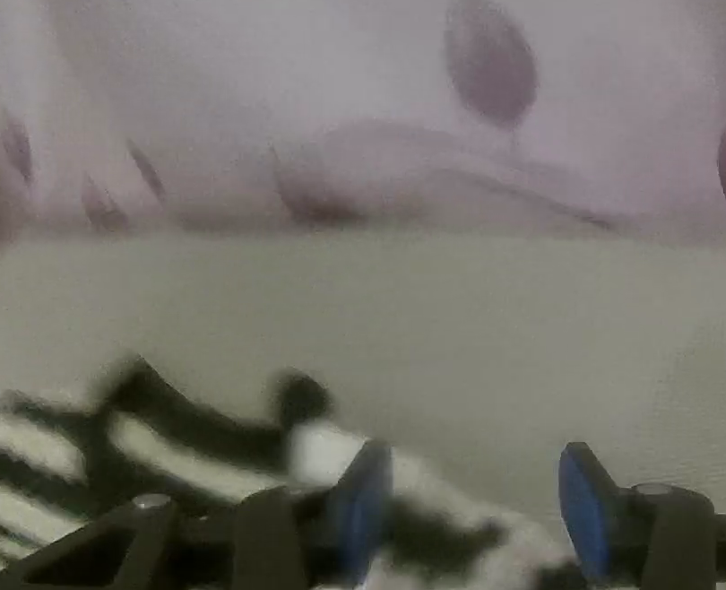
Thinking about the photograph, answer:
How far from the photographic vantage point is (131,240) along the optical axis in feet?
1.84

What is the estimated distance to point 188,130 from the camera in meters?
0.44

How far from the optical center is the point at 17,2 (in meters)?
0.48

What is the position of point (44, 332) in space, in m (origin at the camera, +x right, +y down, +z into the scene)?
(-0.247, 0.027, 0.474)

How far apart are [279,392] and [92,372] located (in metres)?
0.15

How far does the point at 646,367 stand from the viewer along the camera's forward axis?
26.4cm

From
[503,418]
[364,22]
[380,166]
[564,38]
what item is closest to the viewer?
[503,418]

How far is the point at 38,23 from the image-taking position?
482mm

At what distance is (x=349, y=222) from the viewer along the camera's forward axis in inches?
17.27

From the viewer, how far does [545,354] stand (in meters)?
0.29

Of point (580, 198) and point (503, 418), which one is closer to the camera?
point (503, 418)

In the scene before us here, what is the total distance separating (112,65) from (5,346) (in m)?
0.23

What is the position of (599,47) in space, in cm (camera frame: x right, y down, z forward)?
(11.4, -12.4, 30.2)

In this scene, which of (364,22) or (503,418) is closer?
(503,418)

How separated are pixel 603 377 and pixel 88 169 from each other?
0.48 meters

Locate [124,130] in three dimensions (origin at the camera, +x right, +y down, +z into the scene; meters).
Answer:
(-0.178, -0.119, 0.461)

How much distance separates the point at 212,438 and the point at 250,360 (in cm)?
6.2

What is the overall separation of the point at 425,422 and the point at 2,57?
527 mm

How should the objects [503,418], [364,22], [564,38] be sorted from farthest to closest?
[364,22], [564,38], [503,418]

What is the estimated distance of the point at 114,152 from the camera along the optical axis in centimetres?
52.1

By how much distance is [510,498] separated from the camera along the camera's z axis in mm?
229

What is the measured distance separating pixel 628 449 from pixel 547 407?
41 millimetres

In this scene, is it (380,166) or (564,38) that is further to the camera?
(380,166)
